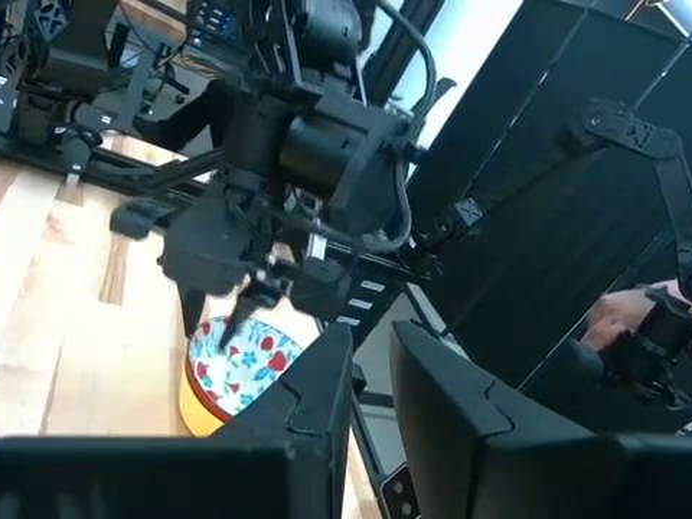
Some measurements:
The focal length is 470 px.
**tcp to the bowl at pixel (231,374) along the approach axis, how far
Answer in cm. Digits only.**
27.5

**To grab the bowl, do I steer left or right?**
left

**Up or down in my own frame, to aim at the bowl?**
down

